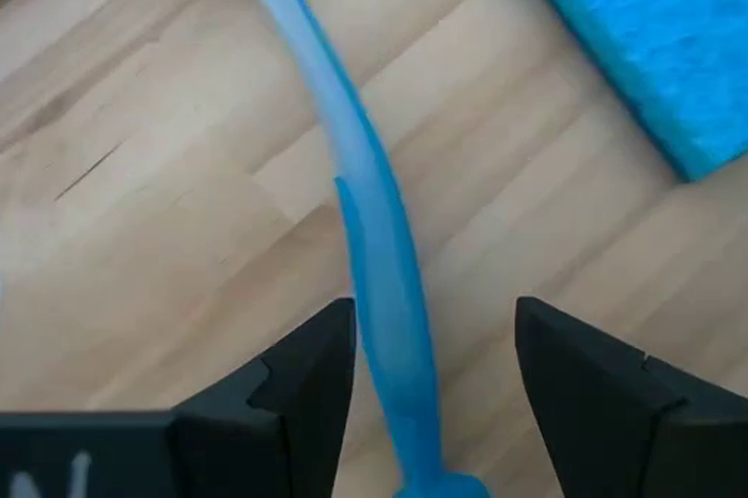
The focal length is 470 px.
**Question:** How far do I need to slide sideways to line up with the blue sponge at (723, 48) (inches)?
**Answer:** 3 inches to the right

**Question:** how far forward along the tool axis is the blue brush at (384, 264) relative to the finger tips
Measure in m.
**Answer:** 0.02 metres

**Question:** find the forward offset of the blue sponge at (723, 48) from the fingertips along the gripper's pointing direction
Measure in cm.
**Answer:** 5 centimetres

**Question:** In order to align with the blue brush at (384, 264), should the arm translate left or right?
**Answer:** left

